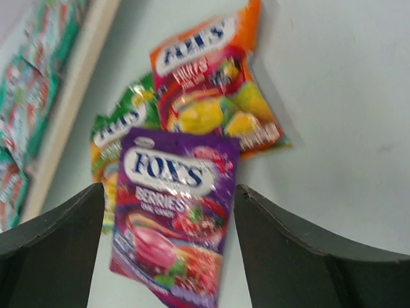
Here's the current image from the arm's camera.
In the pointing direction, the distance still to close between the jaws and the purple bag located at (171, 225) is 43 millimeters.
